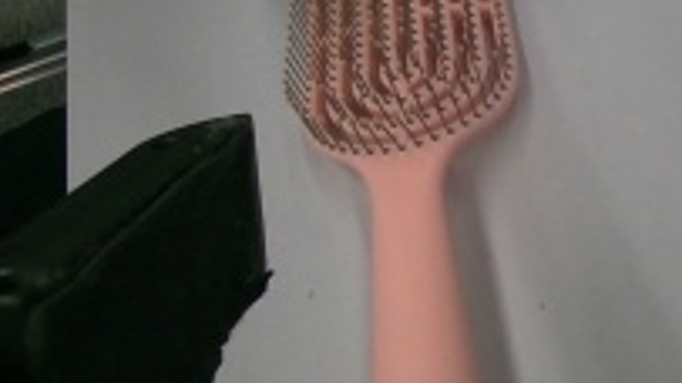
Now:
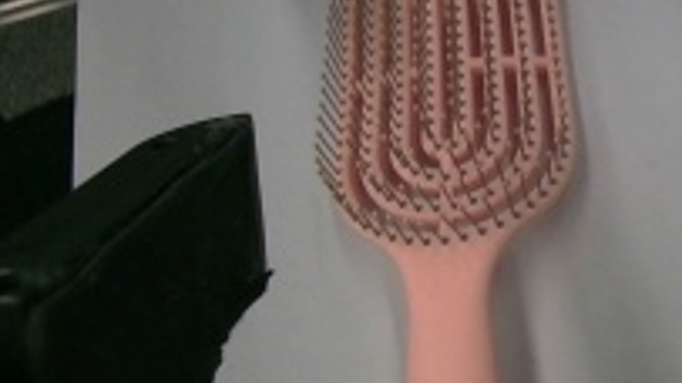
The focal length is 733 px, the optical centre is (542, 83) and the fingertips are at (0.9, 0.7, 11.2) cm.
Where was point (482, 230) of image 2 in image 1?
[434, 137]
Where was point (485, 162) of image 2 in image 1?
[437, 86]
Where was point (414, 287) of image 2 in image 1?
[376, 192]
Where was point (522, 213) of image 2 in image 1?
[470, 122]
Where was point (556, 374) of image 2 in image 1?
[510, 261]
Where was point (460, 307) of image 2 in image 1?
[419, 205]
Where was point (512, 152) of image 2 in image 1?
[460, 77]
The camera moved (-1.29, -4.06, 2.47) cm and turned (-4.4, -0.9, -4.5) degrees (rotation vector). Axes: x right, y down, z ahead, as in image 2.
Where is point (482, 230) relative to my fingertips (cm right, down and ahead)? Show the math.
In image 1: (434, 137)
Lens distortion: small
Corrected for the turn = (434, 137) rotated by (4.4, 0.9, 4.5) degrees = (444, 72)
Disparity in y = 72 - 230 = -158 px
Pixels from centre = 72 - 83 = -11 px
Depth = (focal length * move down - pixels from centre * move ahead) / disparity = (733 * (-4.06) - (-11) * 2.47) / (-158) = (-2975.98 - (-27.17)) / (-158) = -2948.81 / (-158) = 18.7 cm
Right of the camera = (x - centre x) * depth / focal length = (482 - 542) * 18.7 / 733 = -1.5 cm
Down from the camera = (y - centre y) * depth / focal length = (230 - 83) * 18.7 / 733 = 3.8 cm
From the fingertips = (right, down, depth) - fingertips = (-1.5, 3.8, 18.7) - (0.9, 0.7, 11.2) = (-2.4, 3.1, 7.5) cm
Would the fingertips close on that exact spot? no
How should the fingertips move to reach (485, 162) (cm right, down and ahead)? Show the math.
In image 1: (437, 86)
Lens distortion: small
Corrected for the turn = (437, 86) rotated by (4.4, 0.9, 4.5) degrees = (451, 22)
Disparity in y = 22 - 162 = -140 px
Pixels from centre = 22 - 83 = -61 px
Depth = (focal length * move down - pixels from centre * move ahead) / disparity = (733 * (-4.06) - (-61) * 2.47) / (-140) = (-2975.98 - (-150.67)) / (-140) = -2825.31 / (-140) = 20.2 cm
Right of the camera = (x - centre x) * depth / focal length = (485 - 542) * 20.2 / 733 = -1.6 cm
Down from the camera = (y - centre y) * depth / focal length = (162 - 83) * 20.2 / 733 = 2.2 cm
From the fingertips = (right, down, depth) - fingertips = (-1.6, 2.2, 20.2) - (0.9, 0.7, 11.2) = (-2.5, 1.5, 9.0) cm
Would the fingertips close on that exact spot? no
